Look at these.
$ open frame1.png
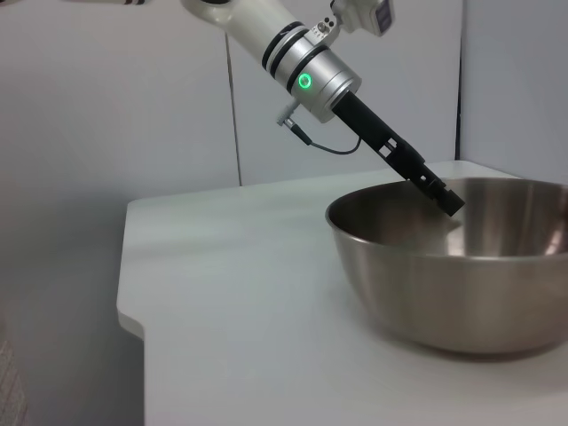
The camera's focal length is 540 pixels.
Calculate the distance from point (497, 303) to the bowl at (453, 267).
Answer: Approx. 40 mm
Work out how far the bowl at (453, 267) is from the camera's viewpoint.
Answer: Approx. 371 mm
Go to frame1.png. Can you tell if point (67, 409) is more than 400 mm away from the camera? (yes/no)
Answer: Yes
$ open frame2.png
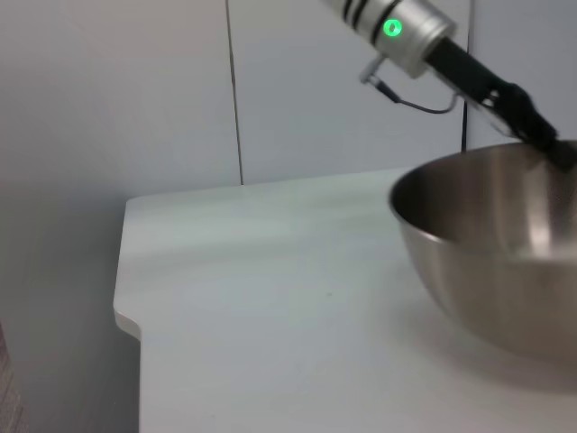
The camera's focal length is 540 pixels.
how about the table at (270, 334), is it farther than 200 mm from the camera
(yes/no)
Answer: Yes
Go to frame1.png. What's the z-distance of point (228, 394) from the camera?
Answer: Approx. 409 mm
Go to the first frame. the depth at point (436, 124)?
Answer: Approx. 1053 mm
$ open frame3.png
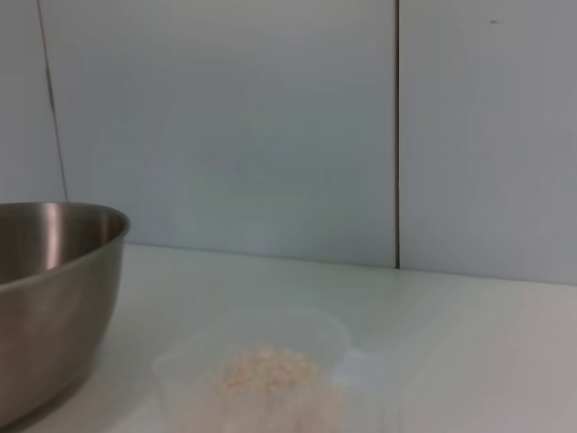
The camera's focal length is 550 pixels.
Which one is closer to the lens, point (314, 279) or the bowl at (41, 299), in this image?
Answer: The bowl at (41, 299)
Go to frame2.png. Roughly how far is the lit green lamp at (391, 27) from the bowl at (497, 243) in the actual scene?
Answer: Approx. 254 mm
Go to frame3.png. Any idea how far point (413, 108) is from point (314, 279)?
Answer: Approx. 172 mm
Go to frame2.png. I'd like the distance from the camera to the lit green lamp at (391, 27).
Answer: Approx. 575 mm
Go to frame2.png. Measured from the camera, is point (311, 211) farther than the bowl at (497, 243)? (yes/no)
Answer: Yes
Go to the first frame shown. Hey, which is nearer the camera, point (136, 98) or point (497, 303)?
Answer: Point (497, 303)
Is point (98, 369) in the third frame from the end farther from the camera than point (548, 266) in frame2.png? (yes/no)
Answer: Yes
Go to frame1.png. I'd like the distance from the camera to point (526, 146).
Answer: Approx. 906 mm
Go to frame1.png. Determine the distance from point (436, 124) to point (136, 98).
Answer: Approx. 563 mm
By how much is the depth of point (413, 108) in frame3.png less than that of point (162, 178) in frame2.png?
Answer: 469 mm
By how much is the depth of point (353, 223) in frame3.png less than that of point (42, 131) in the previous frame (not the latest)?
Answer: 341 mm
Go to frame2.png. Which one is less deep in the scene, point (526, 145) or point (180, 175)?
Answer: Point (526, 145)
